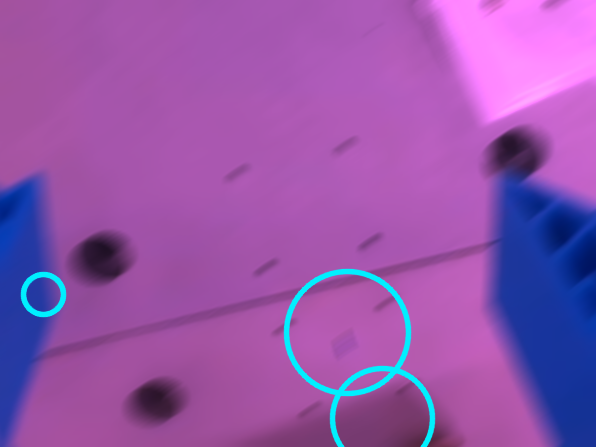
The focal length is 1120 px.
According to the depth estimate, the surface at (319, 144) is 36.0 centimetres from the camera.
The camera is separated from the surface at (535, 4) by 30.6 centimetres.
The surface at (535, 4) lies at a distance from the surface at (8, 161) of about 17.0 centimetres.
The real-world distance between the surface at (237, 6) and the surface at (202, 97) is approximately 3.2 centimetres.
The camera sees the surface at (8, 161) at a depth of 35.8 centimetres.
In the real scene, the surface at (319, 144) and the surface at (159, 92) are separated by 5.4 centimetres, point to point.
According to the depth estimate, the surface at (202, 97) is 35.1 centimetres from the camera.
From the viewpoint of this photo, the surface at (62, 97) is 34.9 centimetres away.
